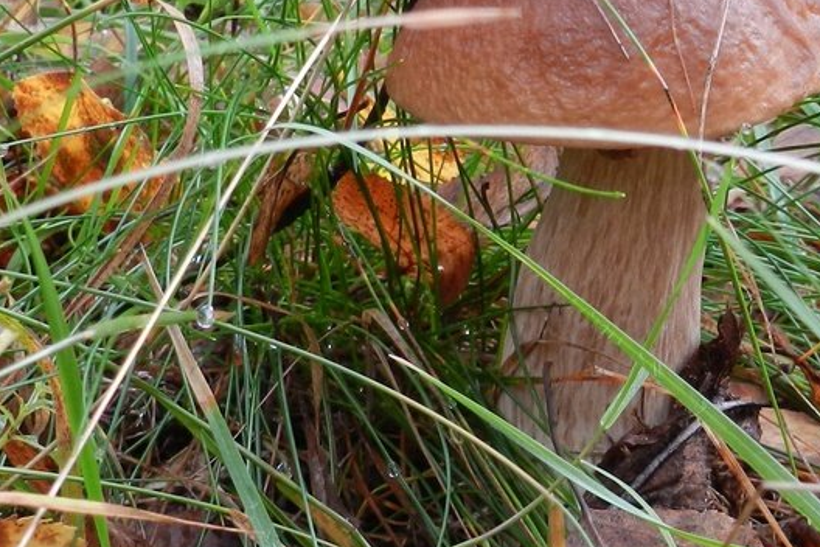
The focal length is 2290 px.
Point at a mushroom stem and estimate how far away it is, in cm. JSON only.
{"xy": [615, 274], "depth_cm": 35.6}
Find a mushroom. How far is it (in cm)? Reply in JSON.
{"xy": [634, 59], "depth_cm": 30.4}
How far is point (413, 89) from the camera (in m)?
0.316
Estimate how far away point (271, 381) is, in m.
0.354
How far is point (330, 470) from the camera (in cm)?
34.5
